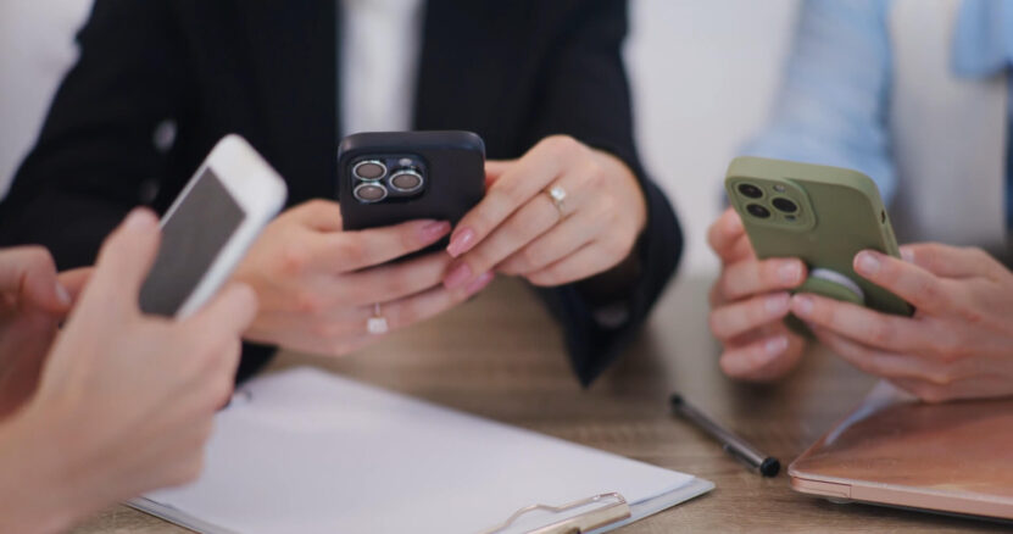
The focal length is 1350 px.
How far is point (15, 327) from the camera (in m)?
0.712
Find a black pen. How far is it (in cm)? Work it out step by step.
Position in the image: (727, 439)
Edges: (669, 399), (777, 474)
Size in pixels = √((777 - 669)² + (474 - 399)²) = 131 px
Actual size ≈ 7.6 cm
Distance from the camera = focal length × actual size / size in pixels = 1350 × 7.6 / 131 = 78.3 cm
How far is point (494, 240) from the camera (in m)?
0.808
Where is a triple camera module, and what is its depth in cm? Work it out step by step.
Position in the image: (388, 178)
Edges: (355, 181), (424, 176)
Size in pixels = √((424 - 355)² + (181 - 176)²) = 69 px
Actual size ≈ 3.8 cm
Distance from the camera = focal length × actual size / size in pixels = 1350 × 3.8 / 69 = 74.3 cm
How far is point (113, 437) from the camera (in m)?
0.562
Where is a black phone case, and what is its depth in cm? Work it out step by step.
Position in the image: (440, 170)
Edges: (338, 187), (484, 167)
Size in pixels = √((484 - 338)² + (187 - 167)²) = 147 px
Actual size ≈ 8.2 cm
Distance from the camera = focal length × actual size / size in pixels = 1350 × 8.2 / 147 = 75.3 cm
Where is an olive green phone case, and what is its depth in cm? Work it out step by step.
Position in the image: (814, 226)
Edges: (734, 160), (912, 309)
Size in pixels = √((912 - 734)² + (309 - 160)²) = 232 px
Actual size ≈ 13.1 cm
Distance from the camera = focal length × actual size / size in pixels = 1350 × 13.1 / 232 = 76.2 cm
